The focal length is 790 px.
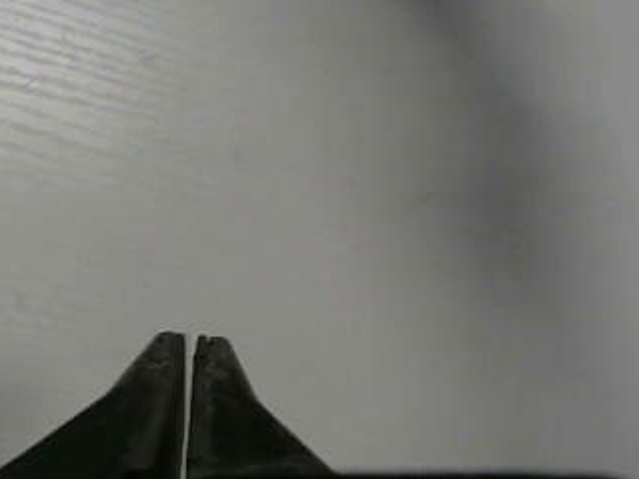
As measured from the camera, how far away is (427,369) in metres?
0.372

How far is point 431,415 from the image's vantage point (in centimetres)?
37.6

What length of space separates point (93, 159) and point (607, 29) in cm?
28.8

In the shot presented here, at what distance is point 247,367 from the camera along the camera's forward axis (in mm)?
314

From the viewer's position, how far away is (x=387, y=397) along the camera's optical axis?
0.359m

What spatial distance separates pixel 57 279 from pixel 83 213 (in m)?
0.025

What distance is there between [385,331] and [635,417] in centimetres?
20.3

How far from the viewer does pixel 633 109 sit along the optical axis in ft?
1.466

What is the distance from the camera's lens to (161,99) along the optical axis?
28.2 centimetres

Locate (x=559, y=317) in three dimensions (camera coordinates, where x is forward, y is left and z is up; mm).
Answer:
(425, -123, -41)

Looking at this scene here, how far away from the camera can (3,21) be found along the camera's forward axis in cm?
24.6

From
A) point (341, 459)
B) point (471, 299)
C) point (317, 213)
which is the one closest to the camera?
point (341, 459)

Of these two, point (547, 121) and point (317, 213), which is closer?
point (317, 213)

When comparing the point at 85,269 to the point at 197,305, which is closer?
the point at 85,269

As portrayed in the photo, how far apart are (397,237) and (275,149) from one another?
75 millimetres

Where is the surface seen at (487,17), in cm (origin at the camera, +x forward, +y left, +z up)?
(37.6, -7.6, 10.2)

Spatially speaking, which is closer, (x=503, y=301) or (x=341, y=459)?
(x=341, y=459)

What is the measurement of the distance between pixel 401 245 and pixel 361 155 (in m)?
0.046

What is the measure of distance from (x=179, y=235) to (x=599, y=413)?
280 mm

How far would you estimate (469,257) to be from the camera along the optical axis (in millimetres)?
382

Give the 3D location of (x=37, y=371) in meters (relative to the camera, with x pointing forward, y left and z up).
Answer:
(0.262, 0.098, -0.046)

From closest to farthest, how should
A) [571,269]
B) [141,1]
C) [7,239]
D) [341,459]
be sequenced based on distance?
1. [341,459]
2. [7,239]
3. [141,1]
4. [571,269]

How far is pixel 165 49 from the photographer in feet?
0.923
